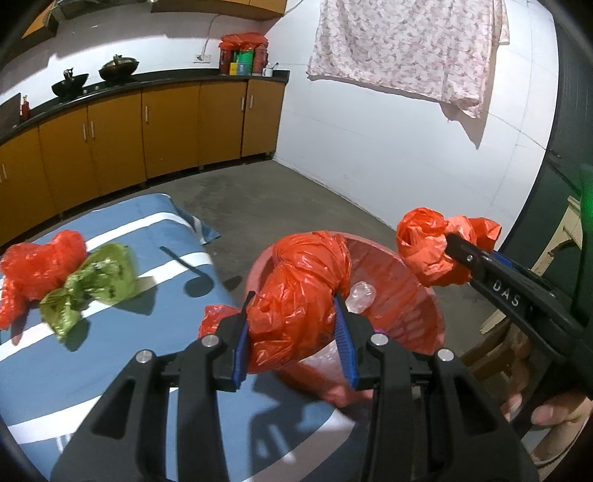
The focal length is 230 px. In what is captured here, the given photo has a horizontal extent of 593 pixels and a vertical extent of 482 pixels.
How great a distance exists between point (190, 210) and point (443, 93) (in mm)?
1544

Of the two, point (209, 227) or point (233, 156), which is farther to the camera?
point (233, 156)

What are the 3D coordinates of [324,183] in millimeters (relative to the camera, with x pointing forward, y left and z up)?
(1694, -217, 449)

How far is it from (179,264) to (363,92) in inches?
56.52

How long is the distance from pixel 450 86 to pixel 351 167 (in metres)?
0.869

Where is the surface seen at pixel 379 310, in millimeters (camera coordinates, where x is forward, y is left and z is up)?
(390, -155, -128)

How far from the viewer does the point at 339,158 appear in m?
1.509

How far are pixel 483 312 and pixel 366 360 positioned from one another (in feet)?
4.493

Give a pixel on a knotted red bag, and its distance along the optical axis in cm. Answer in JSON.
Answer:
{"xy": [300, 296], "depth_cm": 9.8}

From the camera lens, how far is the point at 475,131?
782 millimetres

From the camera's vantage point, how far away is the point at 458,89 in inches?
27.49

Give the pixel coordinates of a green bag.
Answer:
(96, 281)

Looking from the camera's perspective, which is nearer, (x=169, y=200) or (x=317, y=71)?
(x=169, y=200)

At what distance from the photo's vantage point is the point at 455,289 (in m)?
1.024

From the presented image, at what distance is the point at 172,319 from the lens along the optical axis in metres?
0.207

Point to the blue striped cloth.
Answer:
(111, 370)

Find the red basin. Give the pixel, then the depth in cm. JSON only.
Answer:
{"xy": [415, 293], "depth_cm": 32.5}

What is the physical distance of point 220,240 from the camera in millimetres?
1068

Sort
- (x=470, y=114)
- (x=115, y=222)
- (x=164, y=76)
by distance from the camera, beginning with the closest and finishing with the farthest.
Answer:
1. (x=115, y=222)
2. (x=470, y=114)
3. (x=164, y=76)

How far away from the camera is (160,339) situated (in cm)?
18.6

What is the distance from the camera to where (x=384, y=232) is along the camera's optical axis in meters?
1.347
